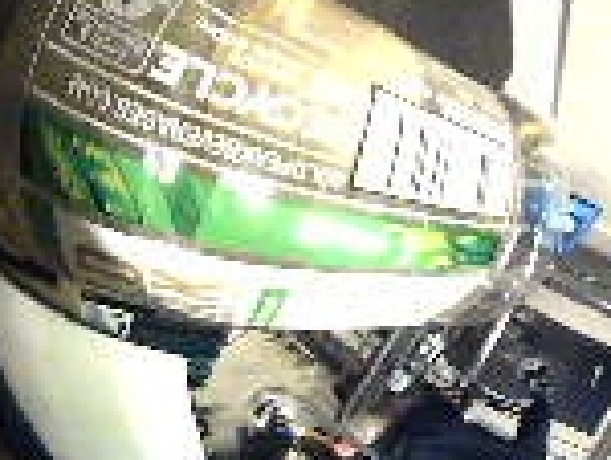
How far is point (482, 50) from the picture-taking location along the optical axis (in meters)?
0.503

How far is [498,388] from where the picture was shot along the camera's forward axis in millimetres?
1478

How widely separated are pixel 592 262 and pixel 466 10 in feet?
6.024

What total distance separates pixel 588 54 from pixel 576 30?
8.1cm

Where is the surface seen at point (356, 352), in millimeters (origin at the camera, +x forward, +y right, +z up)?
(1379, 169, -519)

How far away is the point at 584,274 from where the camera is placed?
1374mm

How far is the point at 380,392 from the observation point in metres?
1.270

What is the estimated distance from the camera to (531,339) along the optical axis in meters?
1.460

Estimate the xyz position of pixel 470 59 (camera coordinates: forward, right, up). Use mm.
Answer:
(499, 305, 345)

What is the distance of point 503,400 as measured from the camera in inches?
51.84

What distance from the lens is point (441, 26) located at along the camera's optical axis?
414mm

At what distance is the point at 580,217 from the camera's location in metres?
0.737

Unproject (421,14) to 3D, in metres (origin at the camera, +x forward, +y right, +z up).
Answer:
(0.382, 0.145, 0.329)

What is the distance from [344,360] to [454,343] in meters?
0.557

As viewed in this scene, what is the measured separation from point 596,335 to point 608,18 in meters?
1.608

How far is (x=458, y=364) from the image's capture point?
1531mm
